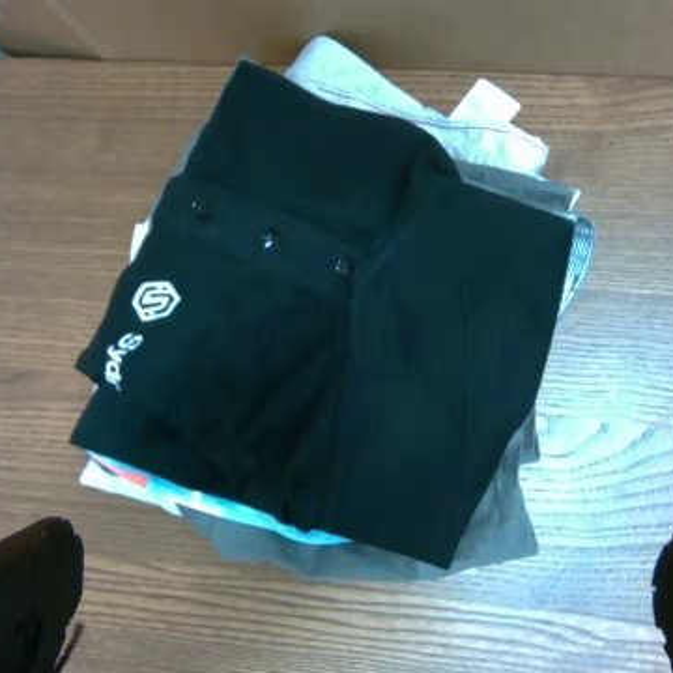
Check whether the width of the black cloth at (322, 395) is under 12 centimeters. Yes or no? no
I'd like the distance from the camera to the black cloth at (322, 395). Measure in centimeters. 28.7 centimeters
